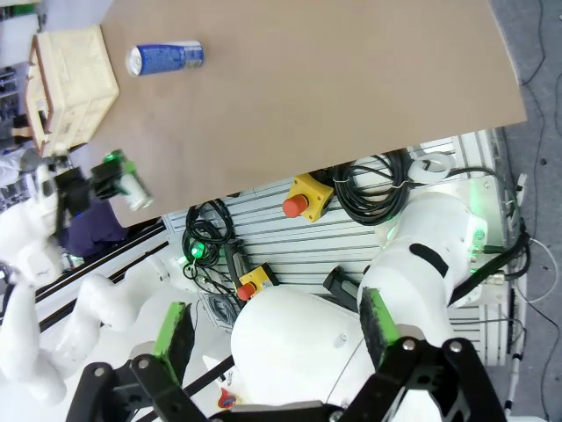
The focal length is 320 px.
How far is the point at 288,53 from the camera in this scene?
0.42 metres

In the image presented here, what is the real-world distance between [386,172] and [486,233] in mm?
202

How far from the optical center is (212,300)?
3.571ft

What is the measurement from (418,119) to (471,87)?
0.08 meters

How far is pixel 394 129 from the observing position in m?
0.38

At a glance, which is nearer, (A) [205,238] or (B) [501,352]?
(B) [501,352]

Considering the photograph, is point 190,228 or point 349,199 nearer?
point 349,199

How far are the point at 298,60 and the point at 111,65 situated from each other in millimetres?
614

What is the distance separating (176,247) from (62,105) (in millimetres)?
570

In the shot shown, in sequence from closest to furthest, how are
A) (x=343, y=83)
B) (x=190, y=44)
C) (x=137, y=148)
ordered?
(x=343, y=83) → (x=190, y=44) → (x=137, y=148)

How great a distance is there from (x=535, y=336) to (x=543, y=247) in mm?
484

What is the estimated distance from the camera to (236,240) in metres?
0.88

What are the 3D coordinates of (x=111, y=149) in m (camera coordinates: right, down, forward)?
(-0.537, -0.215, 0.897)

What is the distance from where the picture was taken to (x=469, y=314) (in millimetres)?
528

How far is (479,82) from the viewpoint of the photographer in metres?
0.29

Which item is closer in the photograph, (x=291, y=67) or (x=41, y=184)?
(x=291, y=67)

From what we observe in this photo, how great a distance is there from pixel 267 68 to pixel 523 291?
2.114 feet

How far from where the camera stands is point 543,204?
1003 millimetres

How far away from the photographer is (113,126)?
83.7 cm

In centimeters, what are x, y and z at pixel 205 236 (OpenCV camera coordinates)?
(-23.0, 5.8, 95.2)

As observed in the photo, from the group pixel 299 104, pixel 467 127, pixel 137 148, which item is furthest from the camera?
pixel 137 148

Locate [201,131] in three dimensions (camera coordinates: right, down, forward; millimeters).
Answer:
(-158, -169, 602)

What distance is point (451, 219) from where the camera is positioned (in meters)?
0.44
